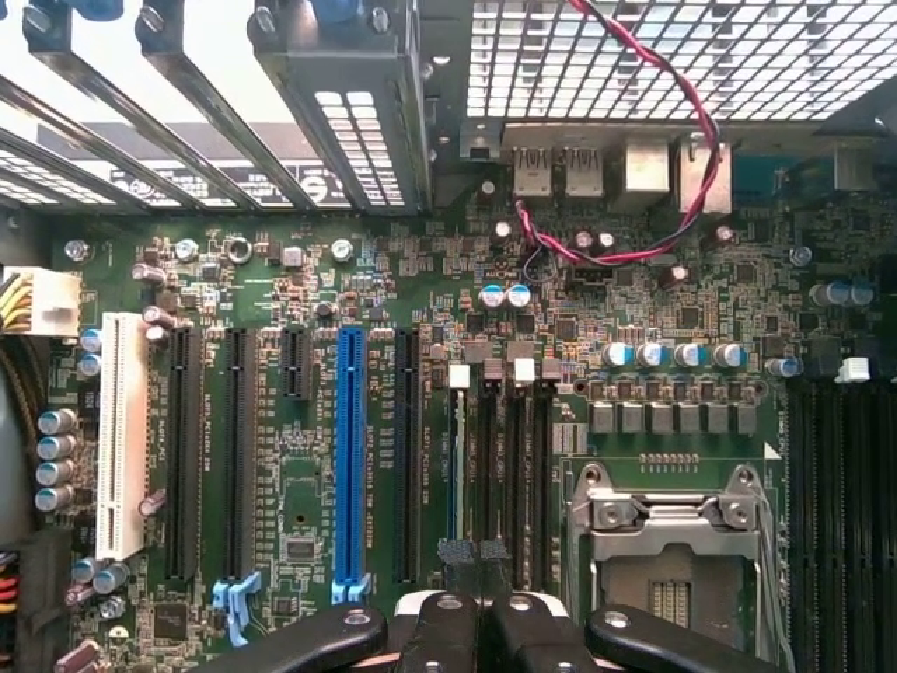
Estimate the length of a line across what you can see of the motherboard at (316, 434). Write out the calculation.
Actual span ≈ 26.9 cm
Edges: (55, 441), (787, 422)
Span in pixels = √((787 − 55)² + (441 − 422)²) = 732 px
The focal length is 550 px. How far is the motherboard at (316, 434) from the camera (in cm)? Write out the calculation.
Depth = focal length × actual span / span in pixels = 550 × 26.9 / 732 = 20.2 cm
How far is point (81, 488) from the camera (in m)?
0.20
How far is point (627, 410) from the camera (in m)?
0.20
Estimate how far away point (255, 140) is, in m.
0.14
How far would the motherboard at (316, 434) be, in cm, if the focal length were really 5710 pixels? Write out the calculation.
Depth = focal length × actual span / span in pixels = 5710 × 26.9 / 732 = 209.8 cm
